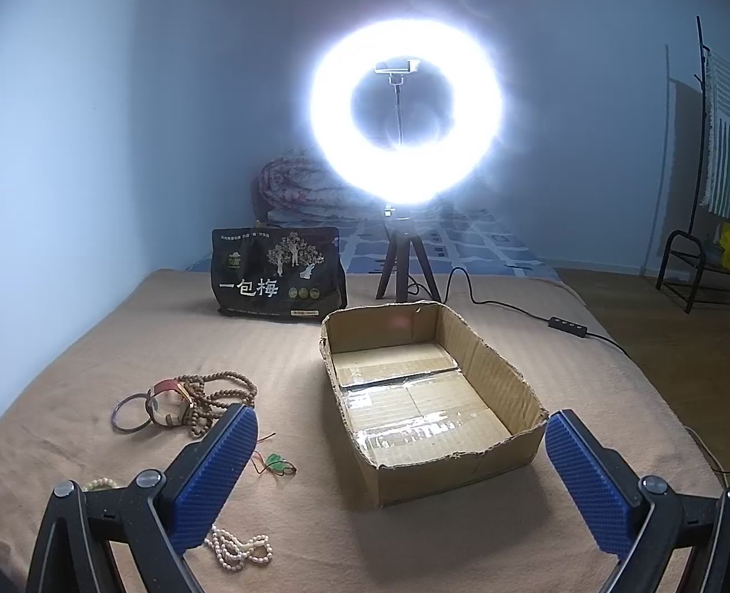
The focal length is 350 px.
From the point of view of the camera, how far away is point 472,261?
0.89 m

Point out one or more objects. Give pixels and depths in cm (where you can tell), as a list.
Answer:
- lit ring light (406,110)
- black snack bag (280,274): 56.5 cm
- open cardboard box (509,382): 33.2 cm

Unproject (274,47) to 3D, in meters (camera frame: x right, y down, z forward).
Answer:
(-0.430, -1.105, 1.225)

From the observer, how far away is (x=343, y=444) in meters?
0.33

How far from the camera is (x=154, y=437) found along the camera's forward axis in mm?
322

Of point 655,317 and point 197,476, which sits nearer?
point 197,476

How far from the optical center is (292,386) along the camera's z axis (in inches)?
16.30

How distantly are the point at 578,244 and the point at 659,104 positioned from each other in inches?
42.75

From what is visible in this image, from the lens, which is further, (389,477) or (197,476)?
(389,477)

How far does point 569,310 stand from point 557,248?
4.526 feet

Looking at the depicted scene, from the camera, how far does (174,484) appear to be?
6.6cm

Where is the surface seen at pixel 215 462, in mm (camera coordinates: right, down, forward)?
(-41, 43, 80)

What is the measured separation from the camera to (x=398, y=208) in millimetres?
534

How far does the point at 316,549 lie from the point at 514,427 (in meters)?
0.23

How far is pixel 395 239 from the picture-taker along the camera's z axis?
550 mm

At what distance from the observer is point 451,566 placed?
202mm

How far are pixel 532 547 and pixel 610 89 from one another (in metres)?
2.12

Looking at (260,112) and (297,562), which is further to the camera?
(260,112)
